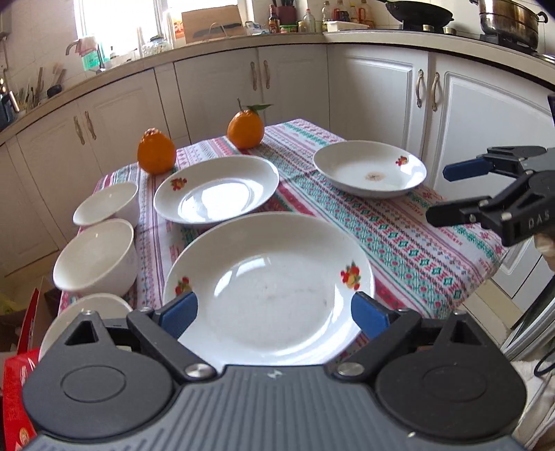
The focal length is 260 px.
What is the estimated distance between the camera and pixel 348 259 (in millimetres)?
233

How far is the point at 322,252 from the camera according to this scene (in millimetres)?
255

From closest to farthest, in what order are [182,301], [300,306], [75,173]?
[182,301], [300,306], [75,173]

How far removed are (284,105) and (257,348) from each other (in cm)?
122.8

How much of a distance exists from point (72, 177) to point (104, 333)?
4.168 feet

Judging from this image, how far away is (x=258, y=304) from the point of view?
0.743ft

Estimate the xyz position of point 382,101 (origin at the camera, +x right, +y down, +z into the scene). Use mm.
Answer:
(444, -550, 907)

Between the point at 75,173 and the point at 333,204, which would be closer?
the point at 333,204

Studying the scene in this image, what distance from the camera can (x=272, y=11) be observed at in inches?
45.52

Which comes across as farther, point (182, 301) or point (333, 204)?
point (333, 204)

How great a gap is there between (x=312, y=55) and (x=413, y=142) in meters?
0.67

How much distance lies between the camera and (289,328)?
20.7 cm

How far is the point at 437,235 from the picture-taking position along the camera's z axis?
27.7 cm

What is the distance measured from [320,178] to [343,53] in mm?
980

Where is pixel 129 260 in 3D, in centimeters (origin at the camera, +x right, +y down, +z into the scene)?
(-14.8, 2.7, 23.4)

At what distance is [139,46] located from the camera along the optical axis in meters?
1.01

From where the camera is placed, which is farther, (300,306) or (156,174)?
(156,174)

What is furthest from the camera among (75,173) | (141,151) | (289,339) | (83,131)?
(75,173)

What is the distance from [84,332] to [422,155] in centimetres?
105.2

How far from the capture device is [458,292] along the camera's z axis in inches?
8.30

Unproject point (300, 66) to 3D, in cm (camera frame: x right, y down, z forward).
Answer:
(12.3, -81.9, 107.2)

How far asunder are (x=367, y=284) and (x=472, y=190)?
0.78 m

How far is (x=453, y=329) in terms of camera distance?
71mm
